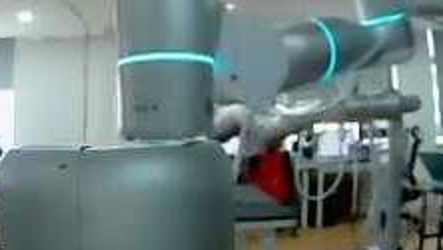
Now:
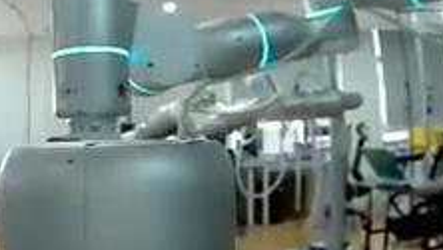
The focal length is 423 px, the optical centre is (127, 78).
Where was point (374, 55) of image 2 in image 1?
[428, 55]
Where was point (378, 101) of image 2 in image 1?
[432, 102]
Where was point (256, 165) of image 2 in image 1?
[311, 166]
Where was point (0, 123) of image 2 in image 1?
[57, 122]
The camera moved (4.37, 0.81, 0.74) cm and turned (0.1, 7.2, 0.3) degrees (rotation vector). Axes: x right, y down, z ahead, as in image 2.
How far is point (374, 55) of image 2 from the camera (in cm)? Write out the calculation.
Same point in image 1: (428, 55)
Lens distortion: too large to triangulate
Depth by eye ≈ 484.3 cm
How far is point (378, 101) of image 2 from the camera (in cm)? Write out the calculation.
Same point in image 1: (432, 102)
Lens distortion: too large to triangulate
Depth by eye ≈ 475.0 cm
